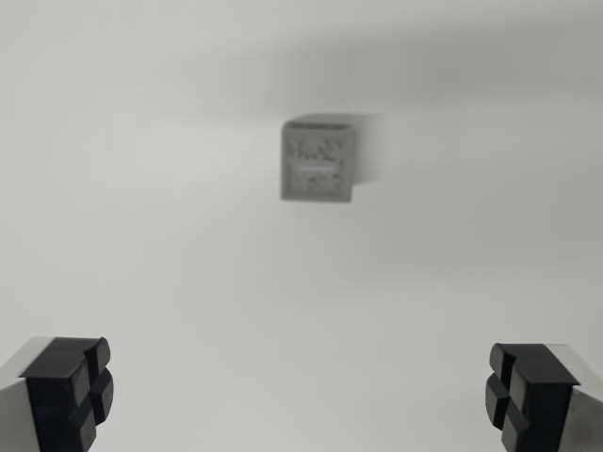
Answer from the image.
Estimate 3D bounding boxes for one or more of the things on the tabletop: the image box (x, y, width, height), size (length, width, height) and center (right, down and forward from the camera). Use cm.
gray cube: [282, 117, 73, 85], [5.7, 5.2, 5.1], [1.4, -5.4, 38.1] cm

